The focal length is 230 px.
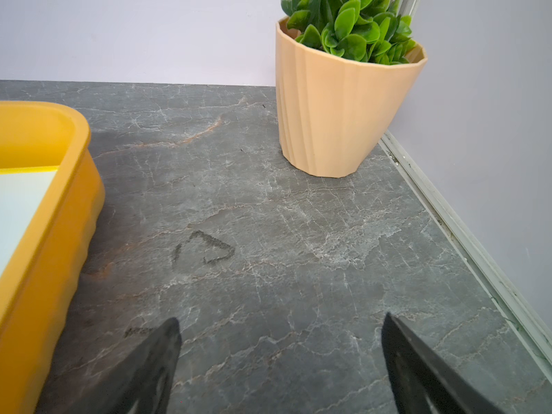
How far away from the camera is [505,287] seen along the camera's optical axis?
199 mm

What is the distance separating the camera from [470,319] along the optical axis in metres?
0.180

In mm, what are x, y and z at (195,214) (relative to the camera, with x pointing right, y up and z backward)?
(-73, -6, -213)

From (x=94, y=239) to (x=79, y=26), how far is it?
30.2cm

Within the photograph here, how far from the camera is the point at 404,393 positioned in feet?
0.273

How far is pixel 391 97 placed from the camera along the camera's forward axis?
7.48 inches

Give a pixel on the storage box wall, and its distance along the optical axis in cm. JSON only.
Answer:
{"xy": [55, 230], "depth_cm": 12.8}

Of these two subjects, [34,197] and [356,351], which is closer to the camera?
[356,351]

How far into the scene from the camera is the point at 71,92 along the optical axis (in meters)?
0.328

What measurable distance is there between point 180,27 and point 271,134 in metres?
0.201

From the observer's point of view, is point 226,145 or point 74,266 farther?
point 226,145

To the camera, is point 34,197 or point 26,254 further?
point 34,197

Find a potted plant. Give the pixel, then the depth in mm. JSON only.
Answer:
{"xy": [338, 100], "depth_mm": 186}

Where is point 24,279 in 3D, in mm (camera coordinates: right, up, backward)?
(-108, -29, -103)

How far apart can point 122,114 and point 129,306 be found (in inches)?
9.83

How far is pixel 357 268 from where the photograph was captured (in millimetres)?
196

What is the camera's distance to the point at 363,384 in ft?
0.483

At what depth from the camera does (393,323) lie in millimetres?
90

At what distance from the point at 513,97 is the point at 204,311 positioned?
34.3 cm
